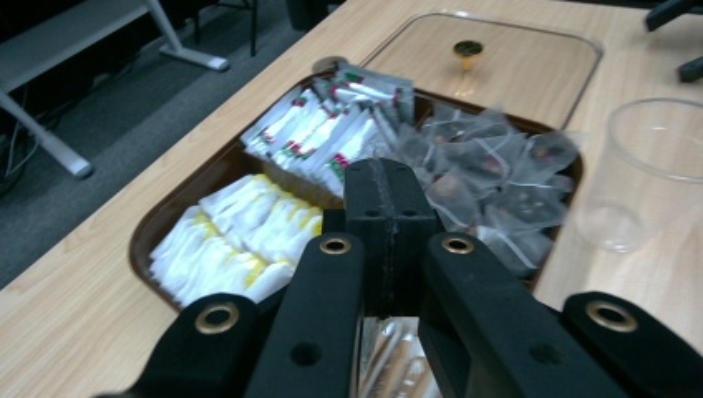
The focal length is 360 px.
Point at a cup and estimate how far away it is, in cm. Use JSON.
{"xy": [642, 191], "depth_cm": 20.8}
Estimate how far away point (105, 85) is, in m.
1.873
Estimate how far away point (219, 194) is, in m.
0.305
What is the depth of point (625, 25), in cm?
44.0
